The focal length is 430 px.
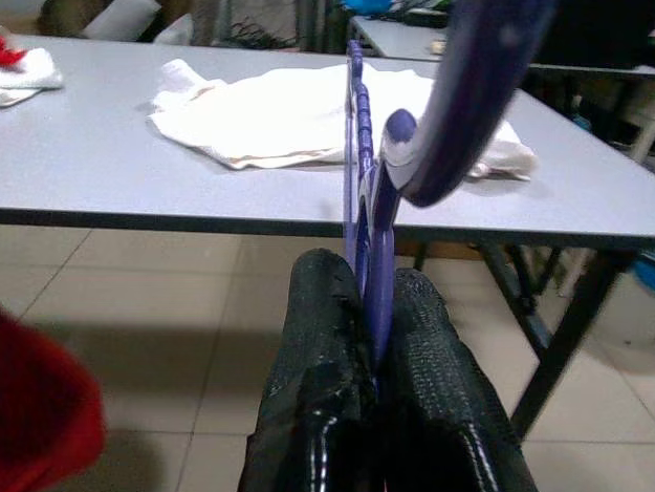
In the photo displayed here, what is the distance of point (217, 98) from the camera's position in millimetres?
571

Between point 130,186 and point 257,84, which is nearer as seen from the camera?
point 130,186

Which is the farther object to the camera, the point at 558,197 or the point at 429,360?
the point at 558,197

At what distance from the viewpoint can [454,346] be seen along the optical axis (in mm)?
65

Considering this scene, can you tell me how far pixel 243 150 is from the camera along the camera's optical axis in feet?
1.49

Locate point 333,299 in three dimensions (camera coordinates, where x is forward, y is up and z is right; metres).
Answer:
(0.071, -0.009, 0.001)

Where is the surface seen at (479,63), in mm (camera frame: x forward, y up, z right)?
(45, 20, 16)

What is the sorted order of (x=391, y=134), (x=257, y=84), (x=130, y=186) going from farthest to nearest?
(x=257, y=84)
(x=130, y=186)
(x=391, y=134)

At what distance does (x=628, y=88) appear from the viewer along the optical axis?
1064 mm

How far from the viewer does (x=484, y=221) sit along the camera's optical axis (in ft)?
1.32

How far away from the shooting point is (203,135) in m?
0.48

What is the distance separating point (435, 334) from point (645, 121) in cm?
135.8

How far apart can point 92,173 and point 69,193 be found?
44 millimetres

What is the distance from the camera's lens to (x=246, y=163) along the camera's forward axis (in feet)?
1.45

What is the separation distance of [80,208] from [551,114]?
69.7 cm

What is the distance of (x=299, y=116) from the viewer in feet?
1.74

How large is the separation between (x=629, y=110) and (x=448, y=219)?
3.349 ft
